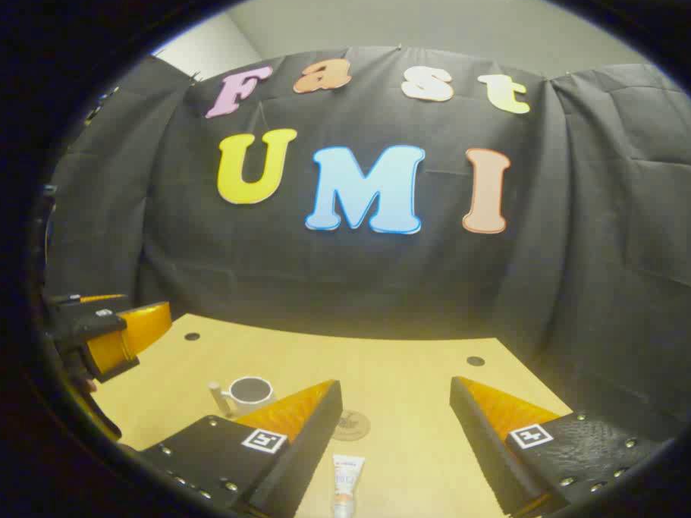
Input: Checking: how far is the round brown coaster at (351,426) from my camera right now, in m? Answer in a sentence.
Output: The round brown coaster at (351,426) appears at a camera distance of 0.338m.
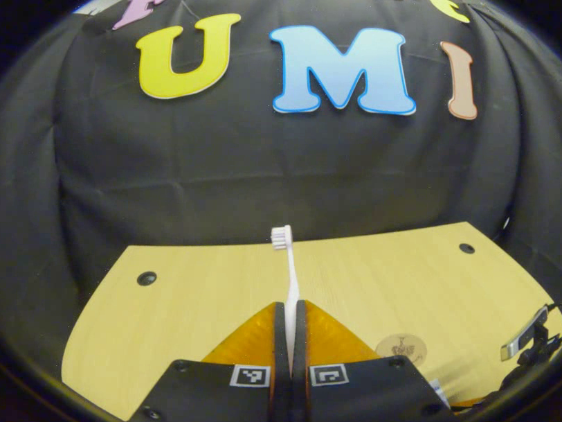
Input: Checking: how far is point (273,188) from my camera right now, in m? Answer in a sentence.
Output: Point (273,188) appears at a camera distance of 0.599m.
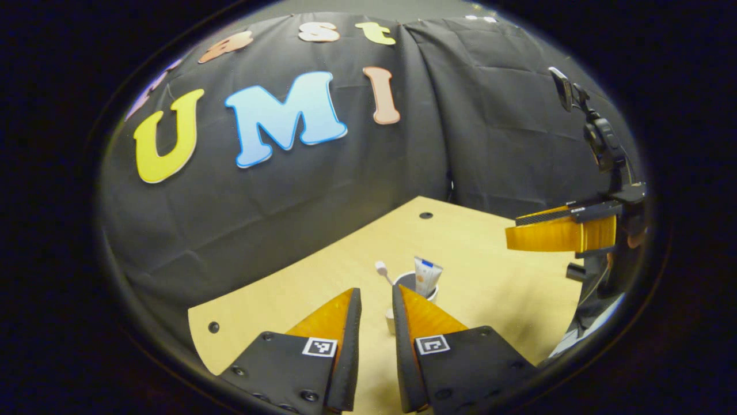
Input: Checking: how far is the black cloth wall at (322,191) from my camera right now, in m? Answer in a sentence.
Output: The black cloth wall at (322,191) appears at a camera distance of 0.615m.
